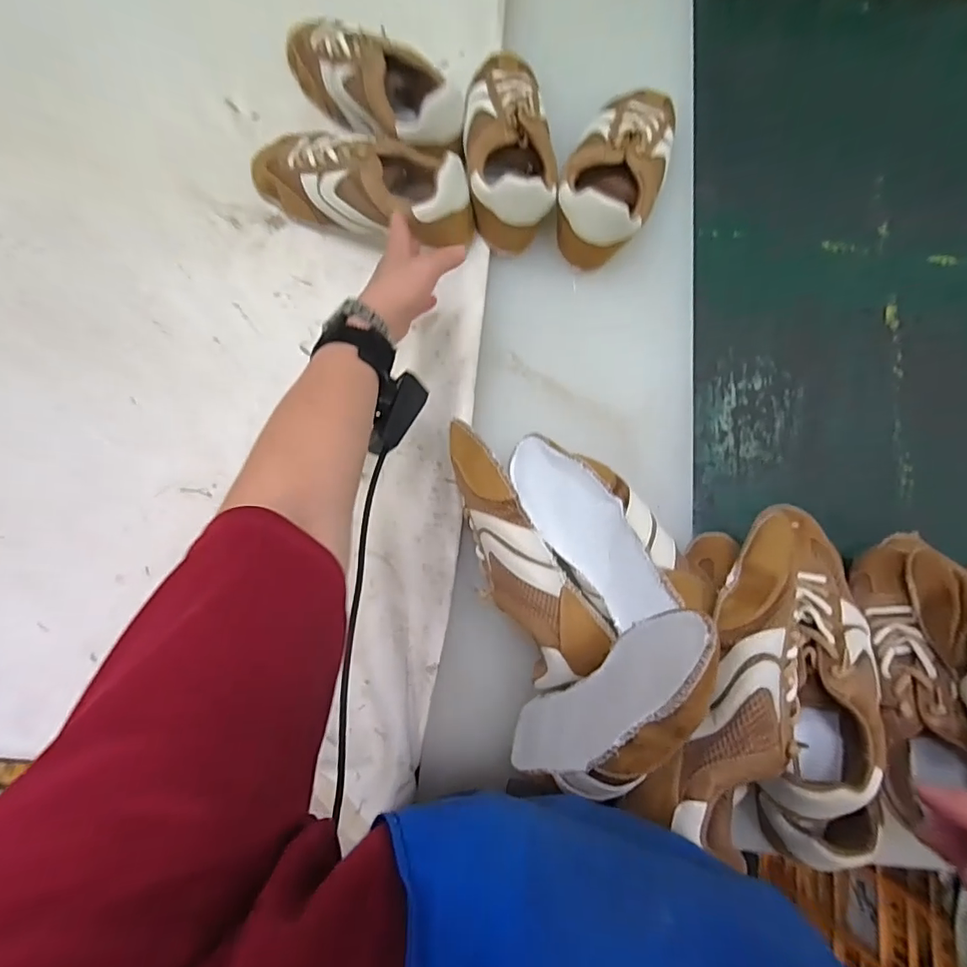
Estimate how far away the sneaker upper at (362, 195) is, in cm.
52.8
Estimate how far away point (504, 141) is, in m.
0.510
